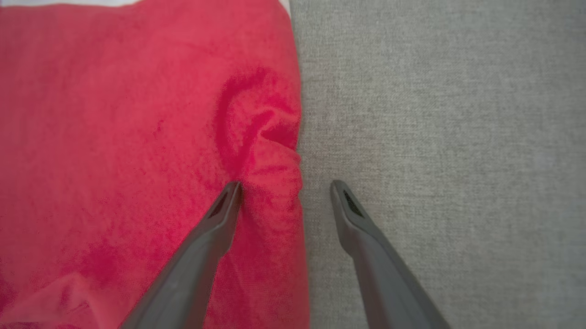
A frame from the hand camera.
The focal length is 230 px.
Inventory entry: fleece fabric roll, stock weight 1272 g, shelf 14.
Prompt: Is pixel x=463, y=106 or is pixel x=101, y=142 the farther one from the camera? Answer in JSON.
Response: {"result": "pixel x=101, y=142"}

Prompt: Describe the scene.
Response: A soft, bright red cloth lies on the left, with a raised fold along its right edge. To its right is a plain grey woven surface. Two dark gripper fingers reach in from the bottom, on either side of the cloth's edge.

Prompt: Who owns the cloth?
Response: The photo can't tell that.

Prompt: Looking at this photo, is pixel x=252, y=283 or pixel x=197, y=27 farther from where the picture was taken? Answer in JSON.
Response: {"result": "pixel x=197, y=27"}

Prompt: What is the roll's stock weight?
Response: 1272 g

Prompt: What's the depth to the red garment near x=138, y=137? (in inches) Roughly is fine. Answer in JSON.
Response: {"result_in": 5}

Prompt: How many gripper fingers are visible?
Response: There are two gripper fingers.

